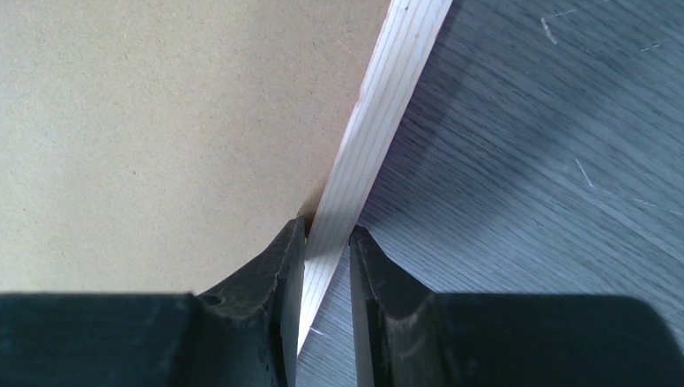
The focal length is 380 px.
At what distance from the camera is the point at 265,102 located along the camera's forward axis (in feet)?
0.461

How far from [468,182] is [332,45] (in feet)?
0.219

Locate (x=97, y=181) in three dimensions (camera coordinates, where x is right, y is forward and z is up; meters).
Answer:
(-0.118, 0.181, 0.006)

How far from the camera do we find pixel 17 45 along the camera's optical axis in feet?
0.522

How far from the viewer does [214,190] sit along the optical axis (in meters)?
0.168

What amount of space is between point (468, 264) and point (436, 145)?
5.2 centimetres

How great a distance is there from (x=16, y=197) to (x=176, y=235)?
101mm

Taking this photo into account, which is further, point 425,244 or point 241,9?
point 425,244

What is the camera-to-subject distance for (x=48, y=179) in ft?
0.623

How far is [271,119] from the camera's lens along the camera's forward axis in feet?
0.470

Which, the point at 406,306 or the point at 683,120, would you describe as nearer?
the point at 406,306

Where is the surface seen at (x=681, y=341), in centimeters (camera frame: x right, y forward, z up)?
(12.6, 14.3, -5.5)

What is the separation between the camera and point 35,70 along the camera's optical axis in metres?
0.163

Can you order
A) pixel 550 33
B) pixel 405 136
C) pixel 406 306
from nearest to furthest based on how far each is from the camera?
1. pixel 406 306
2. pixel 550 33
3. pixel 405 136

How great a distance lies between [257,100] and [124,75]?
5.9 cm

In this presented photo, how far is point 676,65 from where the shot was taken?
0.340 feet

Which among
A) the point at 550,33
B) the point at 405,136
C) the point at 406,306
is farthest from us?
the point at 405,136

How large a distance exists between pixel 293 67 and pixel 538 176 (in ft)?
0.299

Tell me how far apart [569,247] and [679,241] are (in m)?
0.031

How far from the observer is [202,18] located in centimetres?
13.1

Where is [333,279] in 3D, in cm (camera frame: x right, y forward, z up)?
(-0.4, 17.7, -4.0)

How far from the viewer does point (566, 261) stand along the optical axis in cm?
14.1
